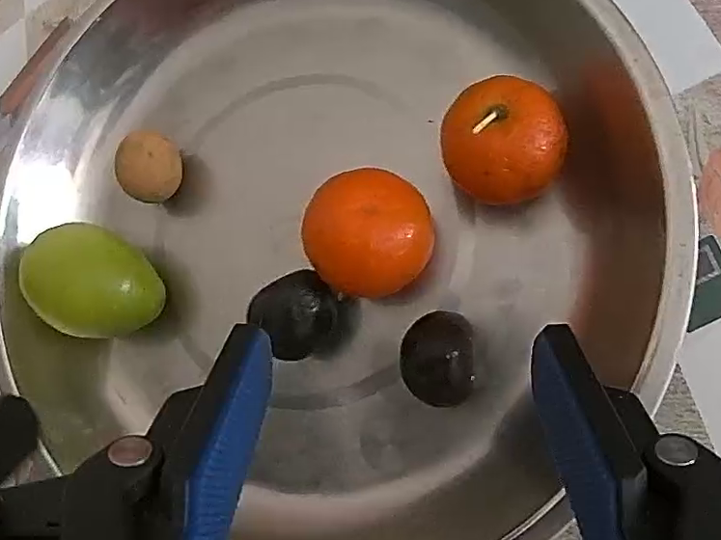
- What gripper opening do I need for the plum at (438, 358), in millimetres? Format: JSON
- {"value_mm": 21}
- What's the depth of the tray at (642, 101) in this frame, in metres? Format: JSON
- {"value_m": 0.149}
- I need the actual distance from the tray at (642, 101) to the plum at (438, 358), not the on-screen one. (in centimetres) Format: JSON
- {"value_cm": 8.8}
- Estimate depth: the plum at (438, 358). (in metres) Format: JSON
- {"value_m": 0.152}
